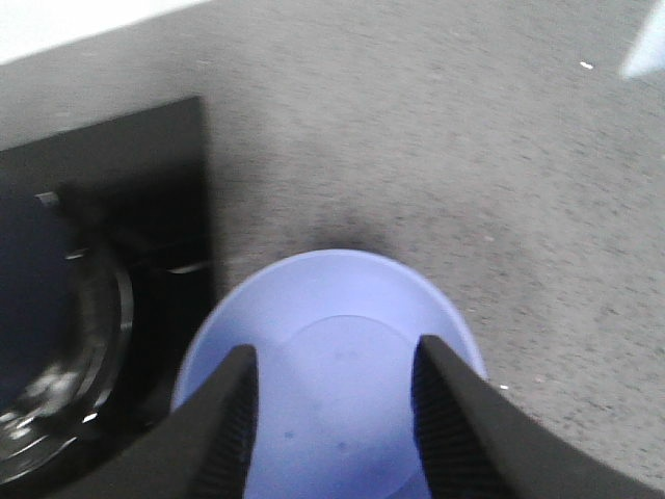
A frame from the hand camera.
Does the blue bowl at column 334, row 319 lie closer than 10 centimetres to the tips of the claw?
nope
